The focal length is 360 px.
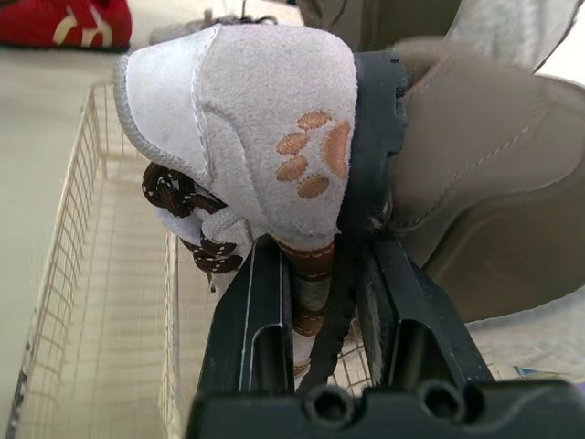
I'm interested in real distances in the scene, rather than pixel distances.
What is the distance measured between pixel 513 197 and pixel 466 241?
0.049 feet

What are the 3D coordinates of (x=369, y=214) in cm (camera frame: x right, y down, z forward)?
(1.6, -0.1, 7.5)

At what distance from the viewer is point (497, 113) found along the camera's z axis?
84mm

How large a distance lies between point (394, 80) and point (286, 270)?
1.80 inches

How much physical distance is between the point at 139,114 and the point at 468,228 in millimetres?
79

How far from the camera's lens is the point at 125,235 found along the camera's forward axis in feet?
1.074

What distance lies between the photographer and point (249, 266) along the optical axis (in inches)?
2.97

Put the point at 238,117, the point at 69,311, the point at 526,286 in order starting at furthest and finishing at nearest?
the point at 69,311
the point at 526,286
the point at 238,117

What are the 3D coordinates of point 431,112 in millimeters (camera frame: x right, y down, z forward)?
(32, -25, 83)

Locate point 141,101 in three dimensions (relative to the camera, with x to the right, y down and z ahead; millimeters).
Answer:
(-31, -24, 72)

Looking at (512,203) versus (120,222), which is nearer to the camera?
(512,203)

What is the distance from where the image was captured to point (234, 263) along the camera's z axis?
10.8 centimetres

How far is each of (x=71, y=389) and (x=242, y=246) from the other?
0.240 meters

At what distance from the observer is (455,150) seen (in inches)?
3.24

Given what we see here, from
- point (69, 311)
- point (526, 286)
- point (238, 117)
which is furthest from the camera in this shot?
point (69, 311)

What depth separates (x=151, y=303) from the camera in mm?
301

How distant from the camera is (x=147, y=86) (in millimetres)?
71

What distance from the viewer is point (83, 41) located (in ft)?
1.425

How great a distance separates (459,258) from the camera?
0.091 meters

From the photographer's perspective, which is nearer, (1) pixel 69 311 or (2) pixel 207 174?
(2) pixel 207 174

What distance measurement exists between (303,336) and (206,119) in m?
0.063

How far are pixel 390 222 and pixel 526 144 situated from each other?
3.6cm
